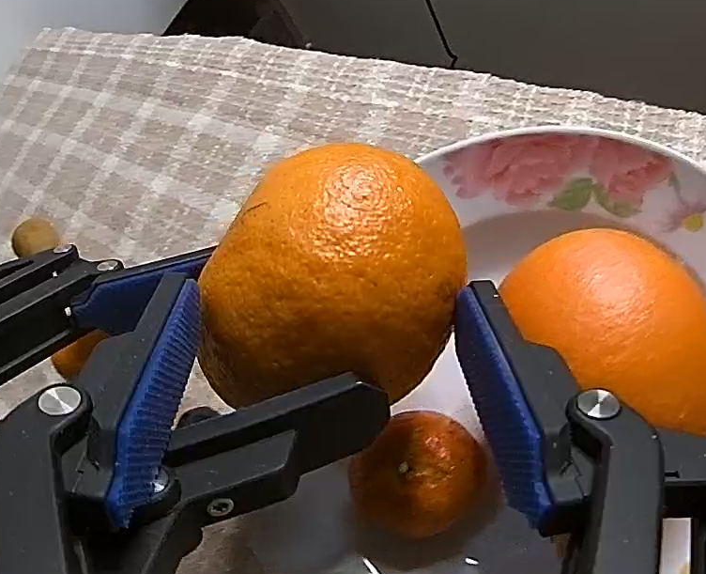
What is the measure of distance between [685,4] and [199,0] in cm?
57.4

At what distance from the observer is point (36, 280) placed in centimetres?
16.5

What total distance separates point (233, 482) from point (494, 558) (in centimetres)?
10.6

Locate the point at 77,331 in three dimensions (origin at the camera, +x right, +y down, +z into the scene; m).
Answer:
(-0.082, 0.017, 0.161)

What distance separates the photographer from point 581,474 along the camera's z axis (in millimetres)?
75

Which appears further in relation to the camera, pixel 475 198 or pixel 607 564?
pixel 475 198

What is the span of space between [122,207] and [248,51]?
0.111 m

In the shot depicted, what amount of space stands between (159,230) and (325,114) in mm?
99

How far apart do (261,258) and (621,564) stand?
0.084 metres

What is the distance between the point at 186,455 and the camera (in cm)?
10.0

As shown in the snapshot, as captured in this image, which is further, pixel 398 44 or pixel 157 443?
pixel 398 44

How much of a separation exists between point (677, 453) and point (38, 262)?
0.589ft

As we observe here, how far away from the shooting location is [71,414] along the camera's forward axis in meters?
0.076

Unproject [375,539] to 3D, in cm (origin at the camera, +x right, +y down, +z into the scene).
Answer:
(0.8, 8.0, 17.0)

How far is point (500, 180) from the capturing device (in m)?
0.186

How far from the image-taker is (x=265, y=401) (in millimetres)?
108

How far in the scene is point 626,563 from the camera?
2.17 inches

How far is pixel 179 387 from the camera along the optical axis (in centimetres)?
10.4

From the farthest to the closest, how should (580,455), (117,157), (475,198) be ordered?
(117,157), (475,198), (580,455)

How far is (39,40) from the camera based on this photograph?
39.9cm

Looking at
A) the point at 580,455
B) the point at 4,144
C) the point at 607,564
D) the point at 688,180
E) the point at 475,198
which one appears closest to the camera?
the point at 607,564

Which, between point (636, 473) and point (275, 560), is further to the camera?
point (275, 560)

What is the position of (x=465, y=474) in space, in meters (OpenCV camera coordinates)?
(0.031, 0.053, 0.152)
